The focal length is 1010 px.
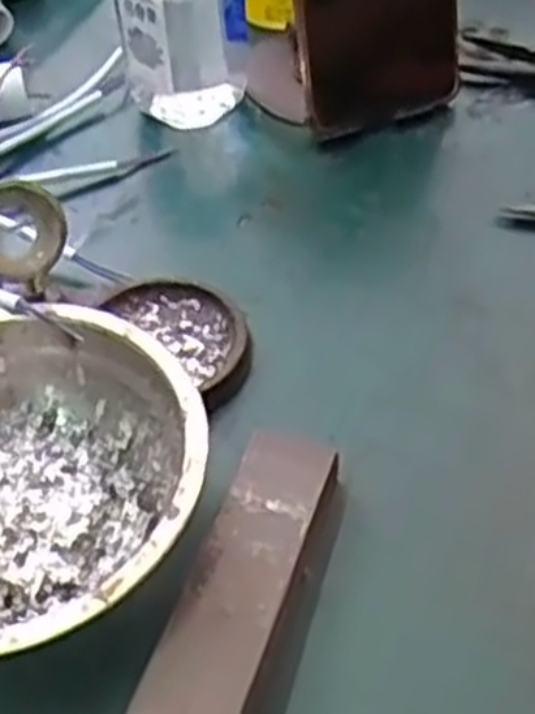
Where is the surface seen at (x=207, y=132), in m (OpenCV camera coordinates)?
(-0.029, -0.108, 0.478)

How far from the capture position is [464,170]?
44.9cm

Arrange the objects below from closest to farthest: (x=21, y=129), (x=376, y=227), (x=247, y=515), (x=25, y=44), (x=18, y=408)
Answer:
(x=247, y=515) → (x=18, y=408) → (x=376, y=227) → (x=21, y=129) → (x=25, y=44)

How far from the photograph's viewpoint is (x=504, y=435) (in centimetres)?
34.8

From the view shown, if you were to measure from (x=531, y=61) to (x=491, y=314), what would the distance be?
0.157 metres

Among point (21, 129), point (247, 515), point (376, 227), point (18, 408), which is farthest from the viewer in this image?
point (21, 129)

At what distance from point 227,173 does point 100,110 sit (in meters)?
0.082

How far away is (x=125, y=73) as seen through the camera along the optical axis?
48.4cm

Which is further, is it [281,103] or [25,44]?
[25,44]

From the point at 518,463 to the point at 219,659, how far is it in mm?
119

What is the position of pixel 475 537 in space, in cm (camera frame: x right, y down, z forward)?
(6.5, 5.6, 32.7)

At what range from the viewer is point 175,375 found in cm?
33.4

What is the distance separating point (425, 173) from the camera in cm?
45.1

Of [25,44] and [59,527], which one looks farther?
[25,44]

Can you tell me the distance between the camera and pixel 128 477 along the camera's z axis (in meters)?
0.346

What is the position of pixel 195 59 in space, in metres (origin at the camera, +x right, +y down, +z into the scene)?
(-0.037, -0.157, 0.519)

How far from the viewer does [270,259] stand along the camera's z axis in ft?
1.383

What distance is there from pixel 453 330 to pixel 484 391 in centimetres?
3.5

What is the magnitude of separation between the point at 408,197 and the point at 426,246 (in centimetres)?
3.2

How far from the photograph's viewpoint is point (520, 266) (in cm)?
40.9

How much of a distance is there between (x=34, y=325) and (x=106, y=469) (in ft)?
0.188

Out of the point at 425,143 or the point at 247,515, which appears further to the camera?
the point at 425,143

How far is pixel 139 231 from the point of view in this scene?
0.437 metres
